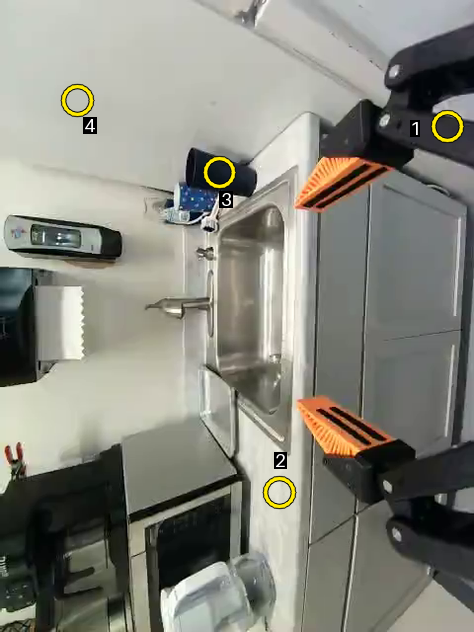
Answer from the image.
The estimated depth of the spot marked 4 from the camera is 17.3 inches.
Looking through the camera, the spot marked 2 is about 22.2 inches away.
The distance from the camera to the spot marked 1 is 3.2 inches.
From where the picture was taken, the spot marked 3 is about 22.6 inches away.
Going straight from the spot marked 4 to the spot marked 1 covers 24.9 inches.
